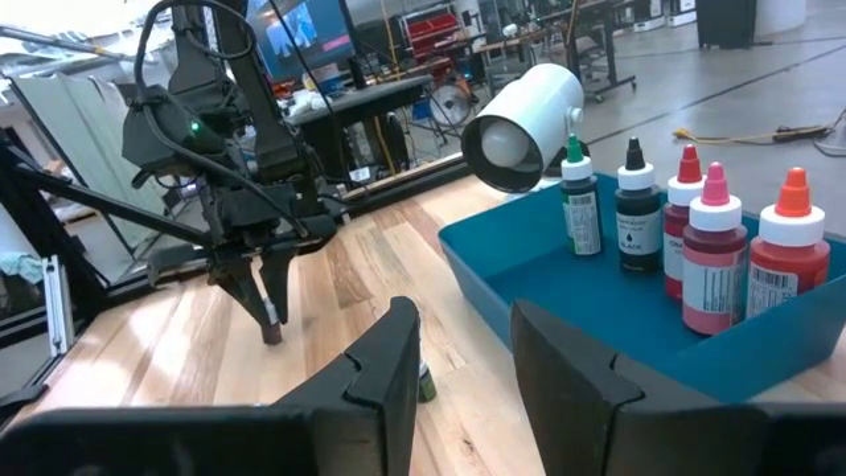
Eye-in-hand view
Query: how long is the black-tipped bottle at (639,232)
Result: about 11.6 cm
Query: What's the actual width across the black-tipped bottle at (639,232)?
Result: about 3.5 cm
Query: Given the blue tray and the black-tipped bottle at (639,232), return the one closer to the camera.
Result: the black-tipped bottle
